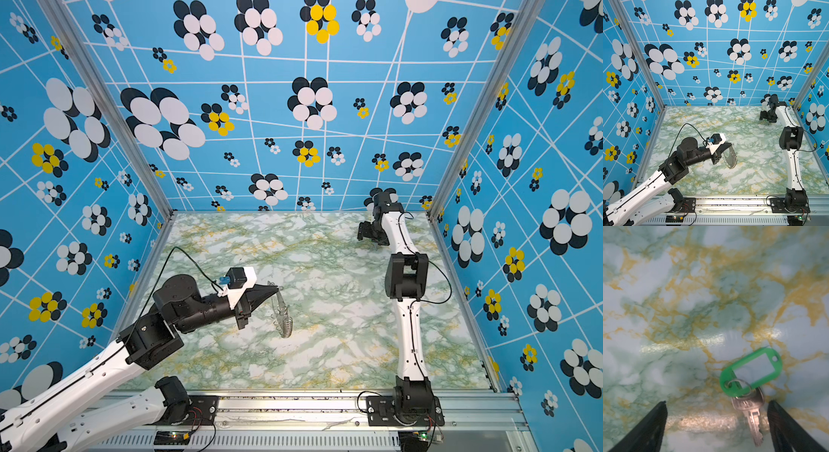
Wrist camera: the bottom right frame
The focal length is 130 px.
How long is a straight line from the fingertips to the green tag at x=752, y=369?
Looks like 3.9 centimeters.
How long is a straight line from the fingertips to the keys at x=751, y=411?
Looks like 3.0 centimeters.
